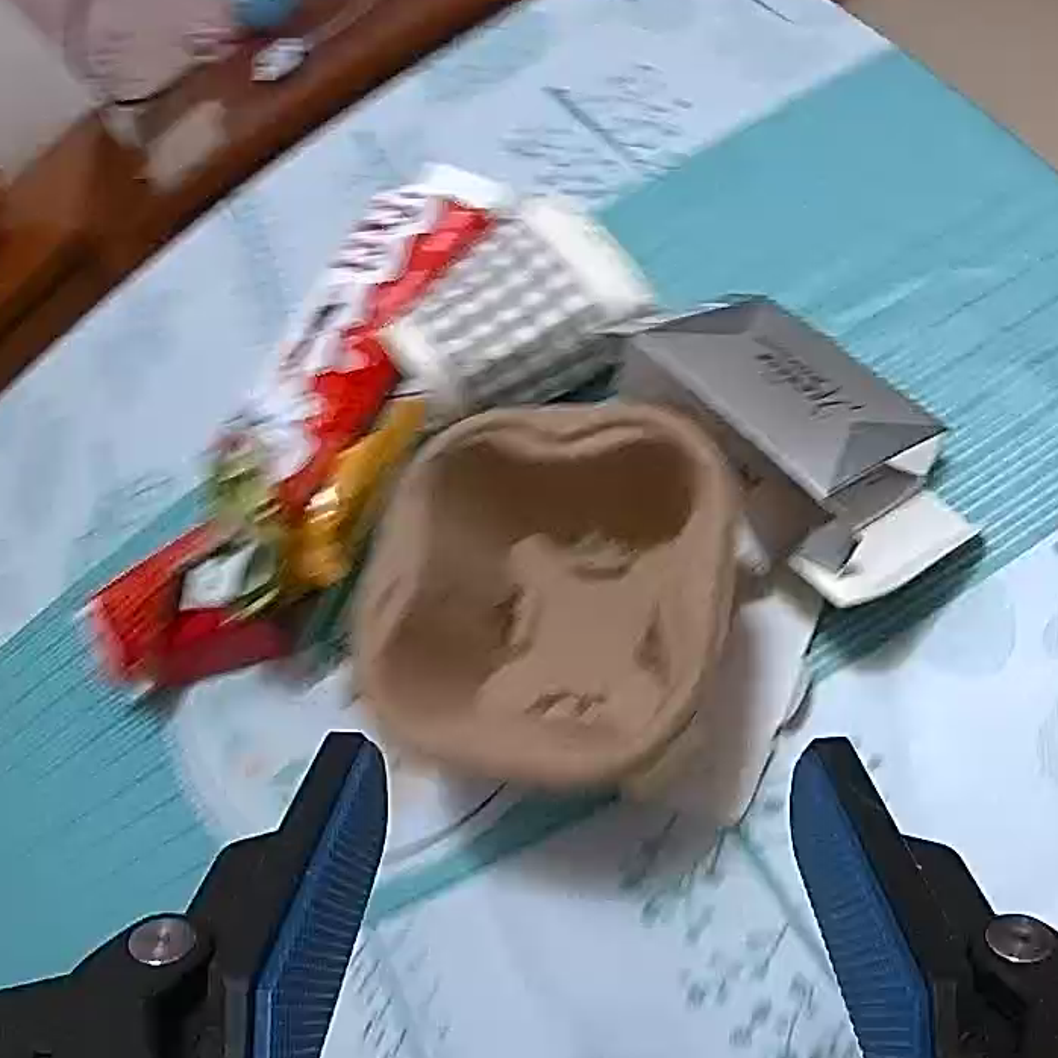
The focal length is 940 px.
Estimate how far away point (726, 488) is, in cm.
22.5
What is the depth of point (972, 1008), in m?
0.070
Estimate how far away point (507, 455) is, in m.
0.258
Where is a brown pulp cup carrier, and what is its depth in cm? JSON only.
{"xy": [541, 611], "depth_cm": 27.6}
